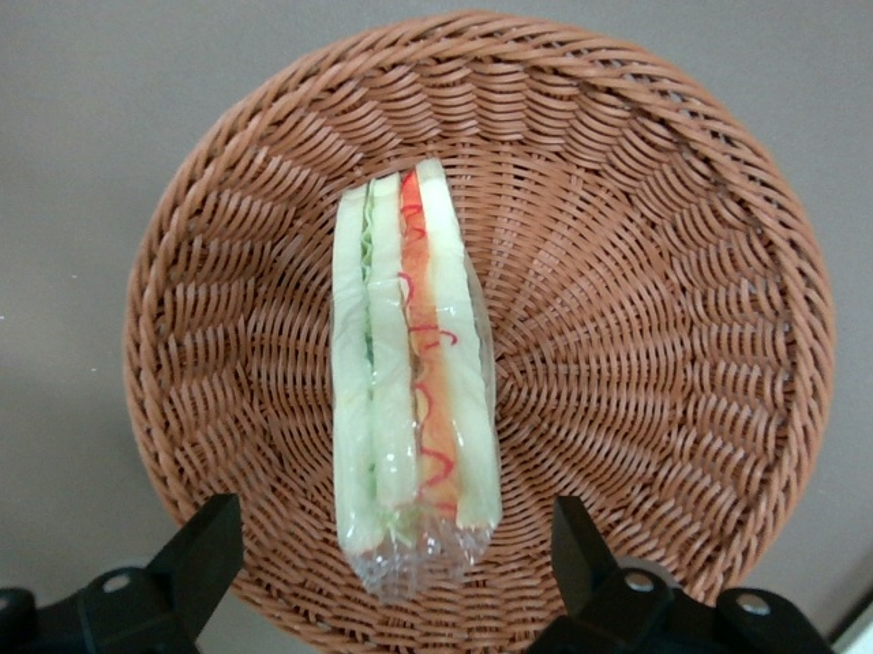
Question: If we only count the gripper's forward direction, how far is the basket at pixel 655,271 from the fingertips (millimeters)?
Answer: The basket at pixel 655,271 is 93 millimeters ahead.

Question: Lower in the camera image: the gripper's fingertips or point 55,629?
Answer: In the camera image, point 55,629 appears lower than the gripper's fingertips.

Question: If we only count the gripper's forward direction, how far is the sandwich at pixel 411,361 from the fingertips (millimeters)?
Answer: The sandwich at pixel 411,361 is 12 millimeters ahead.

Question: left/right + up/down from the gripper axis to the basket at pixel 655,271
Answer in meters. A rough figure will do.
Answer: The alignment correction needed for the basket at pixel 655,271 in the gripper's own frame is 0.11 meters to the right and 0.07 meters up.

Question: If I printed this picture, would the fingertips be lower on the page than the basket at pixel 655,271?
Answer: Yes.

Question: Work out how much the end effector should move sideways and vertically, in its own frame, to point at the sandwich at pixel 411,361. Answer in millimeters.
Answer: Move 3 millimeters to the right and 42 millimeters up.

